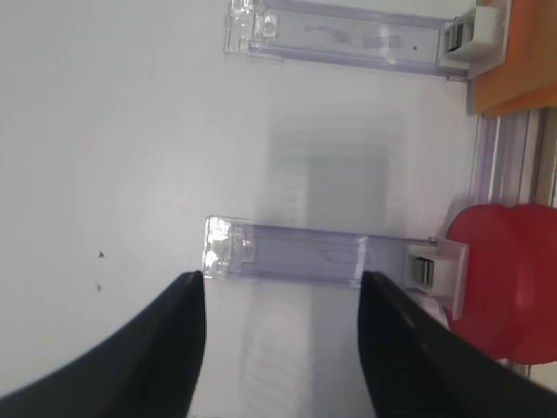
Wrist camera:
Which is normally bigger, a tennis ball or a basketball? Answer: A basketball is bigger than a tennis ball.
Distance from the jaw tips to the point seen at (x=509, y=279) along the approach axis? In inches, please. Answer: 2.6
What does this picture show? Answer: Two dark gripper fingers reach over a pale surface with long clear plastic strips that have white end pieces, with red and orange objects along the right side.
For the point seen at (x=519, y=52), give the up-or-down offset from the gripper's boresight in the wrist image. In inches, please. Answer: up: 2.2
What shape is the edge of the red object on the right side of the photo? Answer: Its edge is rounded.
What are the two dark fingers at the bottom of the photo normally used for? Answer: Gripping and picking things up
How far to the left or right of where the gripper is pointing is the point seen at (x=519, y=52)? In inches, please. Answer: right: 4.8
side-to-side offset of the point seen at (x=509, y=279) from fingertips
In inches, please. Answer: right: 4.1
